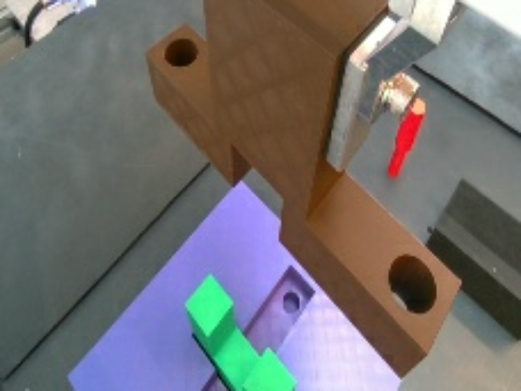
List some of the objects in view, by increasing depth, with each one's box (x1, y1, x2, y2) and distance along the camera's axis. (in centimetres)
- green plastic block: [185, 274, 235, 359], 30.3 cm
- red plastic peg: [388, 98, 425, 178], 44.3 cm

